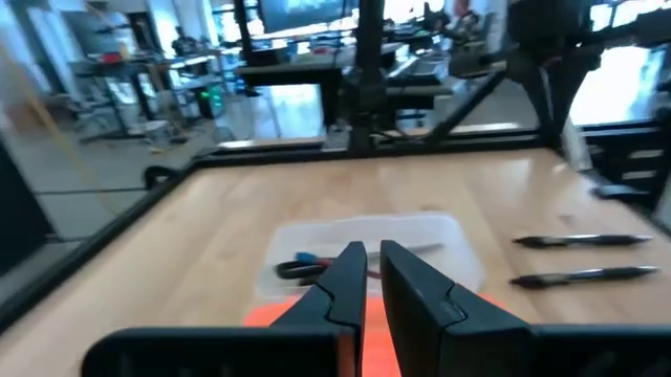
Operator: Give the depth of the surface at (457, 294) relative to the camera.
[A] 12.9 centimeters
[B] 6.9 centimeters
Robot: [B]
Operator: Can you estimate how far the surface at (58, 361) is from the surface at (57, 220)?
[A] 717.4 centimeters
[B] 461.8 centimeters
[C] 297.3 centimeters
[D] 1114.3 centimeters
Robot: [C]
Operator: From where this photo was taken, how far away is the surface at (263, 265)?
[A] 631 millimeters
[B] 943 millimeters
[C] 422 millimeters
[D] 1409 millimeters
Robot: [C]
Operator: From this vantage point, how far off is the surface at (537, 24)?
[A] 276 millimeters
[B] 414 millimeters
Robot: [A]
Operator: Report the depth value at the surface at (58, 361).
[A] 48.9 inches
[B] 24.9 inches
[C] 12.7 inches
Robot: [C]
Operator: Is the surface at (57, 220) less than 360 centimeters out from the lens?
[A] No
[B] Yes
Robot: [B]
